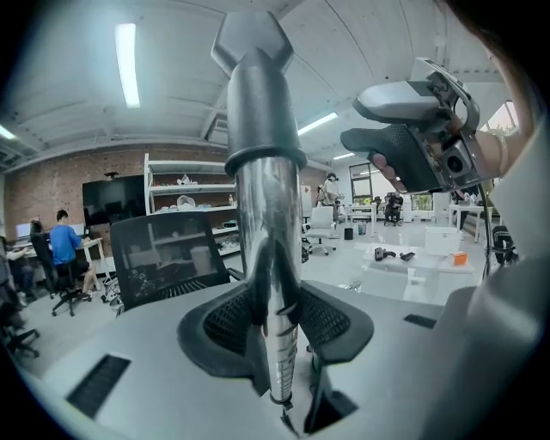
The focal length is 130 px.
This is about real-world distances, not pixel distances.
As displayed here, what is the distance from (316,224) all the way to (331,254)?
763 millimetres

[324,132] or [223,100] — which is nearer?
[223,100]

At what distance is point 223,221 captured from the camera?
9.846 feet

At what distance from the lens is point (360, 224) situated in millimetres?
3544

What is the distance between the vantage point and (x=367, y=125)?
2727mm

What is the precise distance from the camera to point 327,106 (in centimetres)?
220.9

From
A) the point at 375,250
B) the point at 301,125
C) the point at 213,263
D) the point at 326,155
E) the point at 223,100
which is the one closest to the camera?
the point at 213,263

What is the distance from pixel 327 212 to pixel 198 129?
3.586 m

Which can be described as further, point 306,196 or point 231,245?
point 306,196

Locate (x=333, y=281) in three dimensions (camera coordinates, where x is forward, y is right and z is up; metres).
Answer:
(1.542, 0.773, -0.842)

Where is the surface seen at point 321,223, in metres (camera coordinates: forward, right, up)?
(2.795, 1.050, -0.114)

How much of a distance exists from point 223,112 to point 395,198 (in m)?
6.058

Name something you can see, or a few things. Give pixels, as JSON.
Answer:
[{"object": "dark grey nozzle", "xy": [257, 94]}, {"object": "silver vacuum wand tube", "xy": [267, 259]}]

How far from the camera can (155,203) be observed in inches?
80.40

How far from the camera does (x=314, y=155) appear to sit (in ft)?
16.543

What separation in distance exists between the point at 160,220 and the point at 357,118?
416.4 centimetres

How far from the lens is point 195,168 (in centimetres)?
236.5

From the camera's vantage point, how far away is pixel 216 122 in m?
2.174
